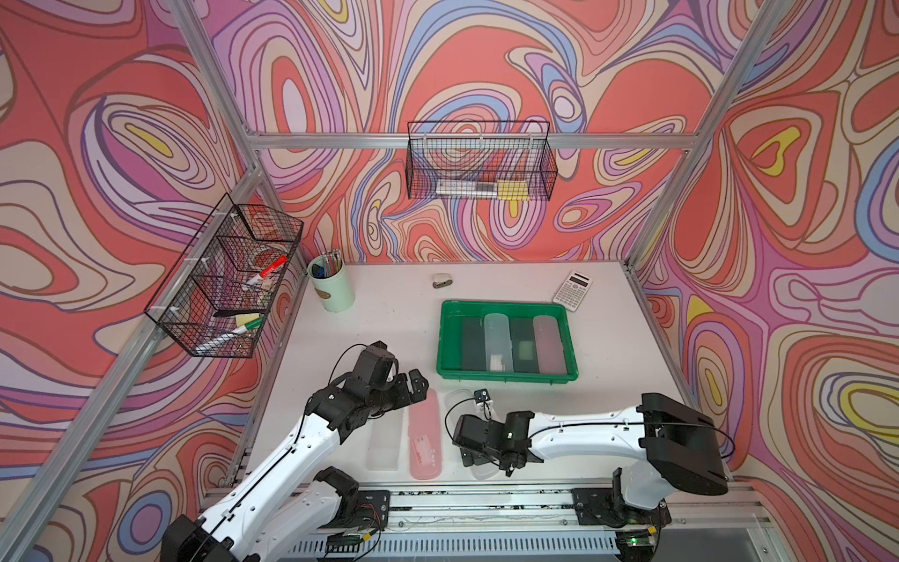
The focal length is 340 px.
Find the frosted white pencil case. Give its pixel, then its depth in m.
(498, 341), 1.015 m
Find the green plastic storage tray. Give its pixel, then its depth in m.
(491, 341), 1.022 m
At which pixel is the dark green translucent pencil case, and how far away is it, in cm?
(522, 328), 102.6 cm
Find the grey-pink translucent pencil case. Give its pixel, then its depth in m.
(552, 360), 0.966 m
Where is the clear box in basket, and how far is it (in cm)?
(490, 189), 84.1 cm
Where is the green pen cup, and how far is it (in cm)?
(328, 272), 102.6 cm
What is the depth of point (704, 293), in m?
0.910
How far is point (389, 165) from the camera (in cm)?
98.7
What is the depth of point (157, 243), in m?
0.646
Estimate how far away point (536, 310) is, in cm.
105.3
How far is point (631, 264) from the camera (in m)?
1.257
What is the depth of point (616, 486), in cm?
66.5
